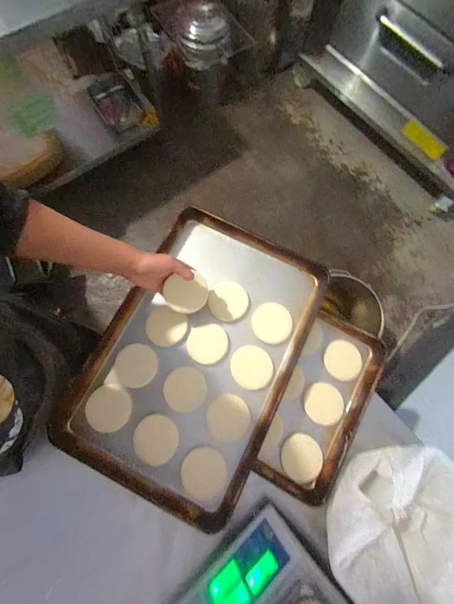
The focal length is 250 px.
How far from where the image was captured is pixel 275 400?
552 mm

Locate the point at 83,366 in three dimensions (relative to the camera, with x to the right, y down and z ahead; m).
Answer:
(-0.315, 0.143, 0.555)

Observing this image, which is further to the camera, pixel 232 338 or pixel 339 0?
pixel 339 0

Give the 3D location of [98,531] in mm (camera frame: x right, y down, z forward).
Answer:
(-320, 575, 631)

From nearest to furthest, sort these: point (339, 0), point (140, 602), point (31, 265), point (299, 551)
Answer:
point (31, 265), point (299, 551), point (140, 602), point (339, 0)

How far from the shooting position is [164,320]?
596 millimetres

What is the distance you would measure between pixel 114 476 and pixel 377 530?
1.711ft

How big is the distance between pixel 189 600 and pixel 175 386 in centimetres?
42.3

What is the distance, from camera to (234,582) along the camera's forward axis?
0.493 m

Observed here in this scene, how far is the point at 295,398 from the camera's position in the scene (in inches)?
23.69

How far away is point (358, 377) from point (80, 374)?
25.72 inches

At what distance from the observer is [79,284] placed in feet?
1.653

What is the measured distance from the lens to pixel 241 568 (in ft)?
1.640

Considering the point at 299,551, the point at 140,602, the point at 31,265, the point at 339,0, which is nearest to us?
the point at 31,265

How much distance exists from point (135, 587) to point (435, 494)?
2.265 feet

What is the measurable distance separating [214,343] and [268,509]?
1.241 ft

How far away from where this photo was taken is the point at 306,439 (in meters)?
0.589

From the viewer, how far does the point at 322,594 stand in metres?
0.458

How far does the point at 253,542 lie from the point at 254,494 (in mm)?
85

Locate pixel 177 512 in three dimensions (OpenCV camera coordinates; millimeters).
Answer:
(-94, 402, 483)

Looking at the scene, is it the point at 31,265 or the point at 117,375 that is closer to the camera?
the point at 31,265

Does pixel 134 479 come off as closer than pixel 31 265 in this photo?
No

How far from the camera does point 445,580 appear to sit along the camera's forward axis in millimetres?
505
